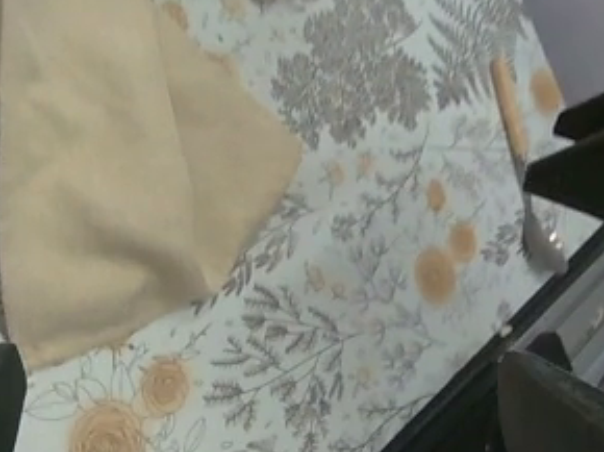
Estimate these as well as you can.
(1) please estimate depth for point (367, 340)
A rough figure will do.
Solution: approx. 0.50 m
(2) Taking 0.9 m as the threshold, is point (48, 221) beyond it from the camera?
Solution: no
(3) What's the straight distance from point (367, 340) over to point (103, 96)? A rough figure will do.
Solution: approx. 0.22 m
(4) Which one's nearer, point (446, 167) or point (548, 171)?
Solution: point (548, 171)
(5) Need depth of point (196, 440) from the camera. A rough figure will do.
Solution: approx. 0.41 m
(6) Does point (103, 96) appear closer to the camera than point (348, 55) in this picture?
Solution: yes
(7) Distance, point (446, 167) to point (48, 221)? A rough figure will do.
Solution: approx. 0.31 m
